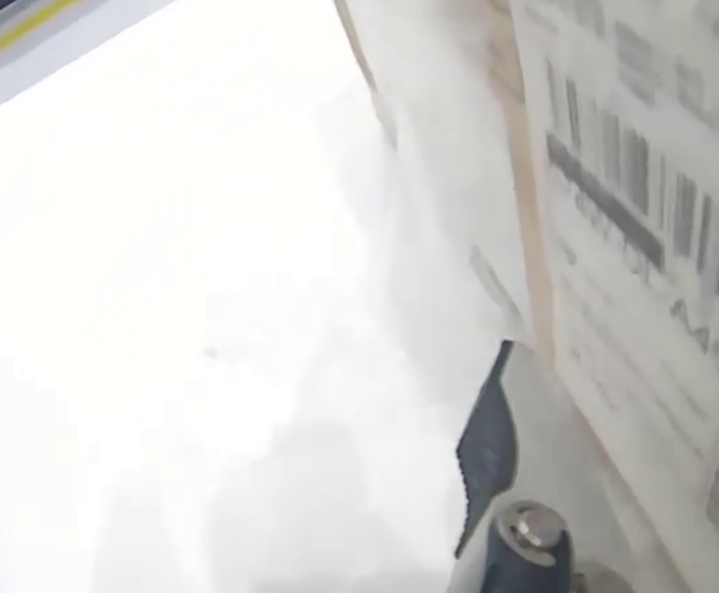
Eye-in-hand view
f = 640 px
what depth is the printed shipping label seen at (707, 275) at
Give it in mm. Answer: about 75mm
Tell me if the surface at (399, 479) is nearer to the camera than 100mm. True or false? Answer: false
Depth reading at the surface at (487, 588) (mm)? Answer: about 81mm
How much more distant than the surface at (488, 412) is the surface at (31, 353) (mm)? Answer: about 135mm
